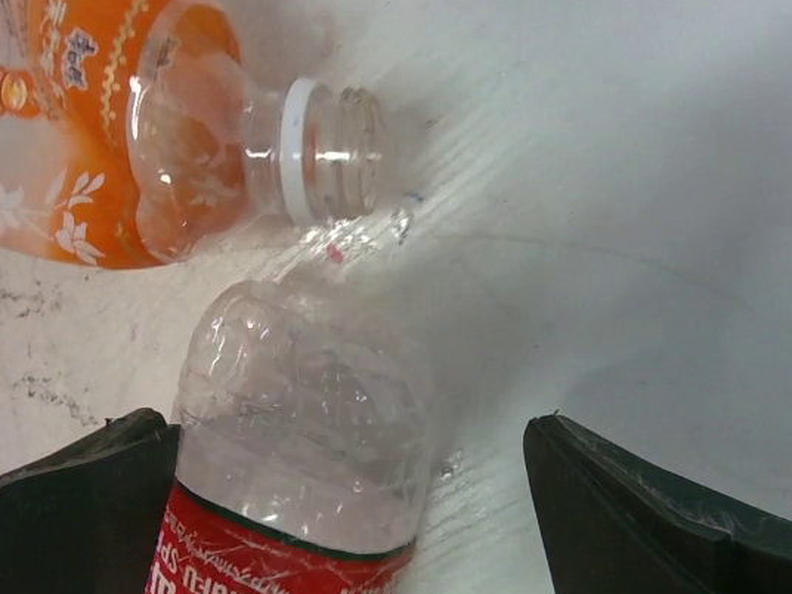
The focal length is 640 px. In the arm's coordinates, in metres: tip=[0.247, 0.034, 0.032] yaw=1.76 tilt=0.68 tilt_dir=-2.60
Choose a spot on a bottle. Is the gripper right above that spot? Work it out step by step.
Bottle: at (303, 404)
Spot straight below the gripper: (348, 422)
Gap right in the image ~ -0.009 m
Gap up in the image ~ 0.006 m
Image right, in the arm's axes = (cos(yaw), sin(yaw)) = (cos(1.76), sin(1.76)) = (-0.188, 0.982)
Image up, in the arm's axes = (-sin(yaw), cos(yaw)) = (-0.982, -0.188)
Move = gap right * image right + gap up * image up = -0.009 * (-0.188, 0.982) + 0.006 * (-0.982, -0.188) = (-0.004, -0.010) m
Target = tip + move = (0.247, 0.034) + (-0.004, -0.010) = (0.243, 0.024) m
Distance to move = sqrt((-0.004)**2 + (-0.010)**2) = 0.011 m
Lined up (within 0.02 m)? 0.011 < 0.02, so yes
